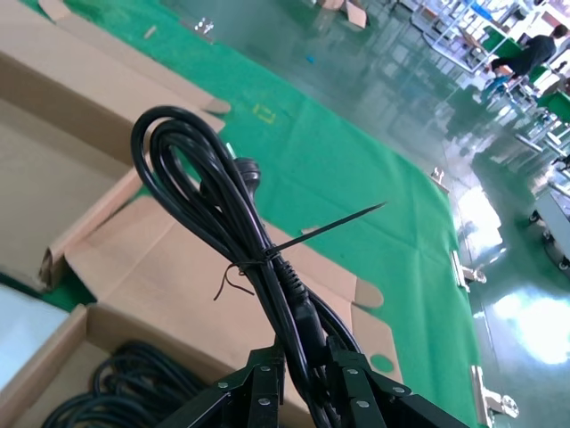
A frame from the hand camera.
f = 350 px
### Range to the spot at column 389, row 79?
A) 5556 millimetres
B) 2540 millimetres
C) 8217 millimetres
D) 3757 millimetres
D) 3757 millimetres

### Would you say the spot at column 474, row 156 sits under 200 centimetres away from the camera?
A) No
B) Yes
A) No

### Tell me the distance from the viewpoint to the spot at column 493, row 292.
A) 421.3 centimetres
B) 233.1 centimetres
B) 233.1 centimetres

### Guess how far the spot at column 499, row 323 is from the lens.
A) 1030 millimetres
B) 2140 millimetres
B) 2140 millimetres

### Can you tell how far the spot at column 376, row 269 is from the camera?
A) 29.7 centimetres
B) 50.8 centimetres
B) 50.8 centimetres

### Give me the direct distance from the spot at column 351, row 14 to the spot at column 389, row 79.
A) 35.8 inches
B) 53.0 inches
A) 35.8 inches

